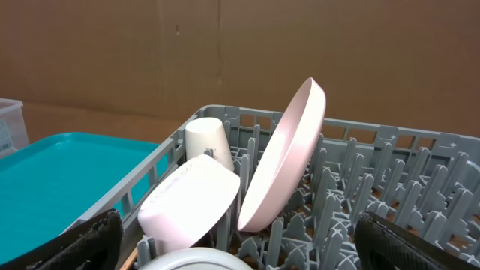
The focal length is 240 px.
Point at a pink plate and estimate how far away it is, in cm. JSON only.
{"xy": [283, 162], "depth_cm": 18.5}
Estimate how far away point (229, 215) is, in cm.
23.3
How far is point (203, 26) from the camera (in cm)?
53.8
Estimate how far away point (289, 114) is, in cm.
33.1
